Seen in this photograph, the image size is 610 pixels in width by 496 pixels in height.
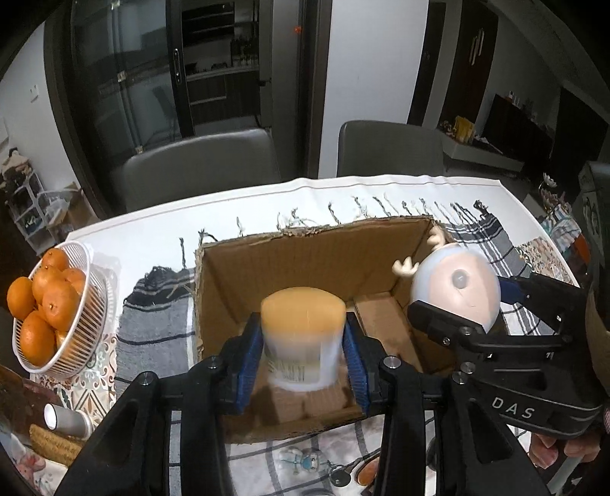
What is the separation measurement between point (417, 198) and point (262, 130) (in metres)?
0.383

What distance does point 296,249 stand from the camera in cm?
20.5

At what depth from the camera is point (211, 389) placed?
63mm

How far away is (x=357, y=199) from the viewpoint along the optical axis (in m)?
0.470

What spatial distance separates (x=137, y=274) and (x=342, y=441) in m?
0.398

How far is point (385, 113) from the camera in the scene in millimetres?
1177

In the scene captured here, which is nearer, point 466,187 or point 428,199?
point 428,199

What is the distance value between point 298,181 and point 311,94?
0.893 m

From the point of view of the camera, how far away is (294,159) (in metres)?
1.571

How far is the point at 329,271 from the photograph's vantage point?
0.800ft

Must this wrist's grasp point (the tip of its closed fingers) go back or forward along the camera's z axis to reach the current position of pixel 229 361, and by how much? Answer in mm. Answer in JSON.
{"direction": "back", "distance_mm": 52}

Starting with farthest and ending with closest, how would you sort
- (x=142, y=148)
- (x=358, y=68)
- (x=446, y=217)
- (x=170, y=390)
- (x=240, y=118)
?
(x=240, y=118) → (x=142, y=148) → (x=358, y=68) → (x=446, y=217) → (x=170, y=390)

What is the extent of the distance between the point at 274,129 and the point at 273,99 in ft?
0.712

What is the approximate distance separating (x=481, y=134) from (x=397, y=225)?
10.784ft

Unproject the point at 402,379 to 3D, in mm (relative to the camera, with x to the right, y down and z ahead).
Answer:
(33, 39, 65)

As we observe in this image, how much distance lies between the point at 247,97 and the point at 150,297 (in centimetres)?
304.0

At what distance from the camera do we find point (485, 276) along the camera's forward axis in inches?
4.73

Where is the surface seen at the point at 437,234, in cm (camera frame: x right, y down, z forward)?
(13.9, -2.6, 21.1)

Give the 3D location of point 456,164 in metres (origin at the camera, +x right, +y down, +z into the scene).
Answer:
(1.765, -1.089, 2.107)

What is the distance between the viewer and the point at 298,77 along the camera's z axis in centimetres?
109.4

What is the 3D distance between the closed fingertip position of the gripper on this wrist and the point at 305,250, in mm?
90

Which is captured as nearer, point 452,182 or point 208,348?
point 208,348

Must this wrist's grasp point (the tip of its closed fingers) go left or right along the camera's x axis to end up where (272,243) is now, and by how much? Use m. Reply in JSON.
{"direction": "left", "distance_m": 0.025}

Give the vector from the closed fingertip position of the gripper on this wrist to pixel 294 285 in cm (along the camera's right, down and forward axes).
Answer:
(-0.8, -0.8, 11.8)

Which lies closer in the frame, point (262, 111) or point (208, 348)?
point (208, 348)

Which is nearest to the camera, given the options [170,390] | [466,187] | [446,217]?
[170,390]

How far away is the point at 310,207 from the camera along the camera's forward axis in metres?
0.444
